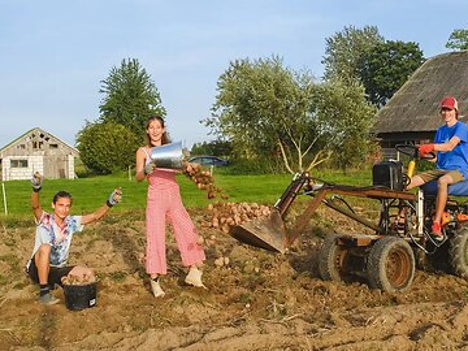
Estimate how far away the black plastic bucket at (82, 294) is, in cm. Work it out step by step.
Edges: (64, 296), (96, 296)
True size ≈ 30.3 cm
Size in the image = 96 − 64 = 32 px
Focal length ≈ 670 px
Depth = focal length × true size ÷ size in the image = 670 × 30.3 ÷ 32 = 634.4 cm
